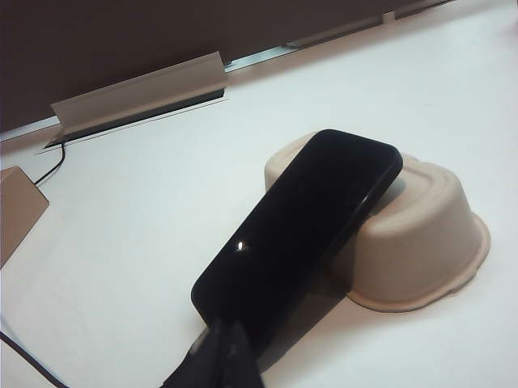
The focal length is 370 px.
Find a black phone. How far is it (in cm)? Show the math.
Location: (319, 202)
Endpoints: (225, 321), (367, 139)
Span in pixels = √((367 − 225)² + (321 − 139)²) = 231 px
Real span ≈ 14.9 cm
Depth = focal length × real span / span in pixels = 370 × 14.9 / 231 = 23.9 cm
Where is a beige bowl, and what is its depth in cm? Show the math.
Location: (422, 246)
Endpoints: (378, 310), (459, 182)
Span in pixels = √((459 − 378)² + (310 − 182)²) = 151 px
Real span ≈ 9.5 cm
Depth = focal length × real span / span in pixels = 370 × 9.5 / 151 = 23.3 cm
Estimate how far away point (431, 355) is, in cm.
20.2
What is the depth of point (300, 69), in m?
0.644
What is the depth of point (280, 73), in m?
0.661
